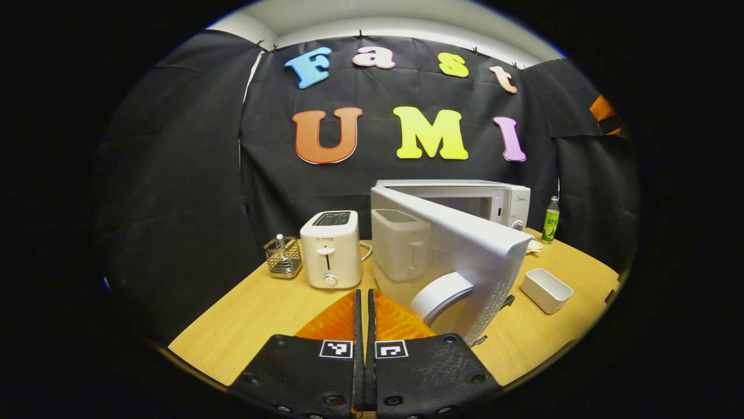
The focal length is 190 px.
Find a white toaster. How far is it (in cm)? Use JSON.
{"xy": [329, 233], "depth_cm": 34.5}
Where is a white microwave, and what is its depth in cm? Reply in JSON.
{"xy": [492, 199], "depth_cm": 37.6}
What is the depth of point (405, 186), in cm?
35.3
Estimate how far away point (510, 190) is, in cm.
33.7
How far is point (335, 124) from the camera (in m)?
0.69
